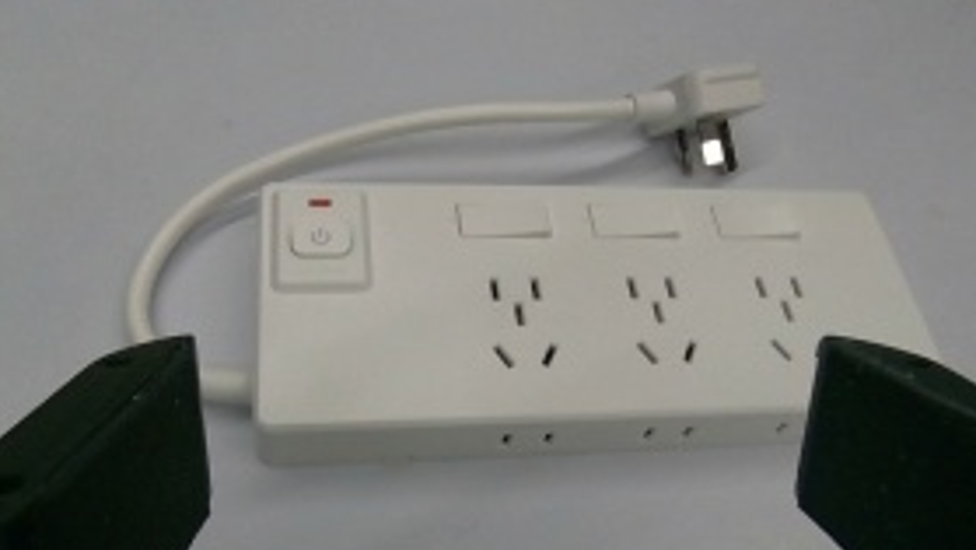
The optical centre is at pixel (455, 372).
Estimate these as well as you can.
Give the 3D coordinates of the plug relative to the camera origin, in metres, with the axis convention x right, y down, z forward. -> (0.085, -0.096, 0.277)
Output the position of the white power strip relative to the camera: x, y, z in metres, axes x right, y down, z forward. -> (0.013, -0.015, 0.225)
